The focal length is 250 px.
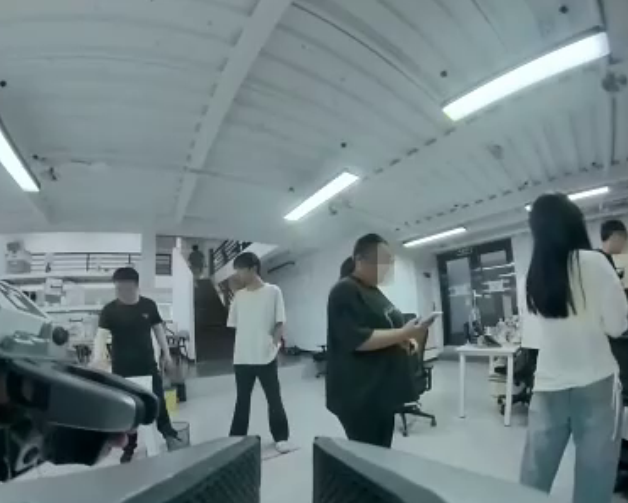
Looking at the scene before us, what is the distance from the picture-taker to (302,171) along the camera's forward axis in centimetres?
312.6

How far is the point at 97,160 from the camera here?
2175mm

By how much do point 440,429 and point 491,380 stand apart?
1225 mm

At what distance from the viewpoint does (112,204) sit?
9.878 feet

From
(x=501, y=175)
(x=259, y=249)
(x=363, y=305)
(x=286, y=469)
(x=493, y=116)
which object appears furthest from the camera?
(x=259, y=249)

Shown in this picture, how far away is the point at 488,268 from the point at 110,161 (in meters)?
6.307

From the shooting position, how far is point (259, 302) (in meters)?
1.953

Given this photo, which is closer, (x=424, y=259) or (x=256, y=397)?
(x=256, y=397)

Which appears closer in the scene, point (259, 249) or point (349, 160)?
point (349, 160)

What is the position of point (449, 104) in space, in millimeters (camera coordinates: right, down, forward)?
(932, -1054, 1648)

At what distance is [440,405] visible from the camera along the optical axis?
8.359ft

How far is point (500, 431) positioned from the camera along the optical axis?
170.7 centimetres

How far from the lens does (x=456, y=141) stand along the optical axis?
2.586 meters

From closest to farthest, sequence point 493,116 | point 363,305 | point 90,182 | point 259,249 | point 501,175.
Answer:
point 363,305
point 493,116
point 90,182
point 501,175
point 259,249

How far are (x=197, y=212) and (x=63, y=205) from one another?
6.434ft

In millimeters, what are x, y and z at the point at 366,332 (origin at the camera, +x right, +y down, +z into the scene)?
(239, 353, 1082)

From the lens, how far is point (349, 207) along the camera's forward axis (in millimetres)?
3953

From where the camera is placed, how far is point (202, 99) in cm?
191.1

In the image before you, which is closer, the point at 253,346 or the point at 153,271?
the point at 253,346

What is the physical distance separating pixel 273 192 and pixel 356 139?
1.349 metres

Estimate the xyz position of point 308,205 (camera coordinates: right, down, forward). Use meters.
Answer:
(-0.056, -0.538, 3.047)

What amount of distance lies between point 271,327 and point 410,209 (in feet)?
10.991

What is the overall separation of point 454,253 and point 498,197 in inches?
69.63
